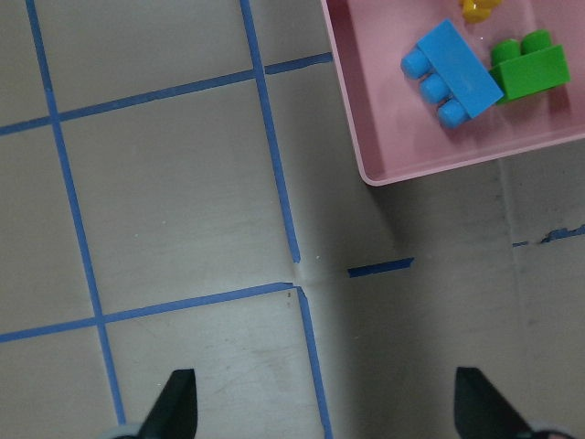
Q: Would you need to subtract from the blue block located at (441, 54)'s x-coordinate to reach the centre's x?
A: Yes
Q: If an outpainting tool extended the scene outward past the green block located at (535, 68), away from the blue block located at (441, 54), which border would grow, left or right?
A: Right
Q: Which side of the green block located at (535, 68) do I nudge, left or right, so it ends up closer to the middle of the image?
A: Right
